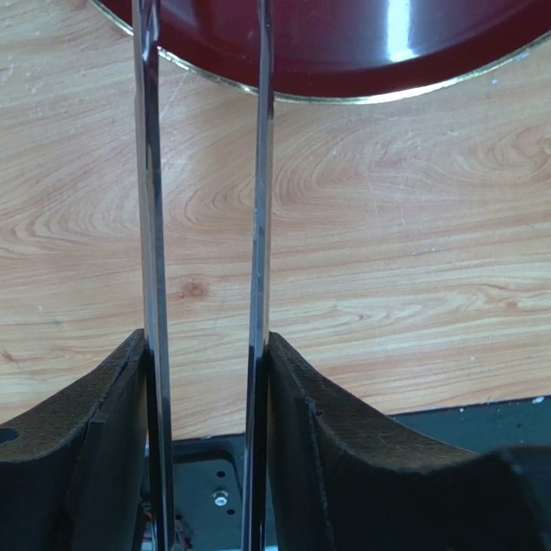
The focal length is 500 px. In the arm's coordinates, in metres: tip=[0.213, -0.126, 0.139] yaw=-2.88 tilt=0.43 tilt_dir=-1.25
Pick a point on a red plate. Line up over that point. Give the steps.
Red plate: at (364, 50)
Spot straight below the gripper: (216, 209)
Gap right in the picture ≈ 0.067 m
Gap up in the picture ≈ 0.079 m
Picture right, in the arm's axes = (cos(yaw), sin(yaw)) = (cos(-2.88), sin(-2.88)) = (-0.966, -0.259)
Picture up, in the arm's axes = (-sin(yaw), cos(yaw)) = (0.259, -0.966)
Move = gap right × picture right + gap up × picture up = 0.067 × (-0.966, -0.259) + 0.079 × (0.259, -0.966) = (-0.044, -0.094) m
New position = tip + move = (0.213, -0.126) + (-0.044, -0.094) = (0.169, -0.220) m
Length of the move = √((-0.044)² + (-0.094)²) = 0.104 m
Lined up already (within 0.02 m)? 0.104 ≥ 0.02, so no
